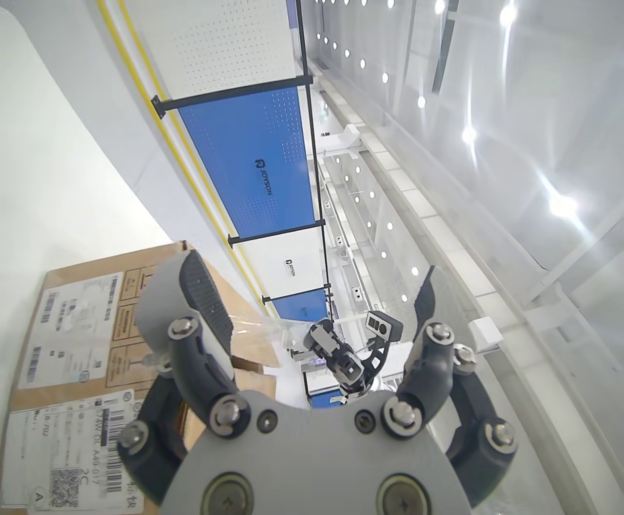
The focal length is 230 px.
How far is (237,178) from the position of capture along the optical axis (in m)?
2.240

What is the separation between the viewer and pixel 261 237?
2.867 metres

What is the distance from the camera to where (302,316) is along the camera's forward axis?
4.652 meters

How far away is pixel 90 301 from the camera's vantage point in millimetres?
217

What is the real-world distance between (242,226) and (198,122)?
114.5 centimetres

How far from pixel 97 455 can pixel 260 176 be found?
92.42 inches

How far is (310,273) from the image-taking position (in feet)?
11.741

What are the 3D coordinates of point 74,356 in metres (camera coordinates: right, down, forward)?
(-0.217, 0.088, 0.192)

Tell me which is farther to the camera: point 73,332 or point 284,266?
point 284,266

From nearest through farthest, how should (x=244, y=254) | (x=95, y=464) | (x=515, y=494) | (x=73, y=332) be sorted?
(x=95, y=464)
(x=73, y=332)
(x=244, y=254)
(x=515, y=494)

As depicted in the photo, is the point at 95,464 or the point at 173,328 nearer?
the point at 173,328

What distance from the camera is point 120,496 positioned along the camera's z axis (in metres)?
0.143

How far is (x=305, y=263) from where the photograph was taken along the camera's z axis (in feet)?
11.091

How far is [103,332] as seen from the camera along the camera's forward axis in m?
0.201

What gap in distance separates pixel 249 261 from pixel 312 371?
193.65 inches

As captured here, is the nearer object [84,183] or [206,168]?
[84,183]

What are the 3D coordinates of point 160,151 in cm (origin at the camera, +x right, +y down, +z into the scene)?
(-113.6, -76.5, 162.6)

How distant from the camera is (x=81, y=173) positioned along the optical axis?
0.307m

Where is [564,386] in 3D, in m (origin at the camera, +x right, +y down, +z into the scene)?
(4.700, 2.457, 3.969)

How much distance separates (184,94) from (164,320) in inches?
88.00

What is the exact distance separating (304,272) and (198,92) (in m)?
2.467

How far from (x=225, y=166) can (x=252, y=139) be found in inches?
14.28

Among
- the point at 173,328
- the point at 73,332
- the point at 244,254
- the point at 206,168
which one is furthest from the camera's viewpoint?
the point at 244,254
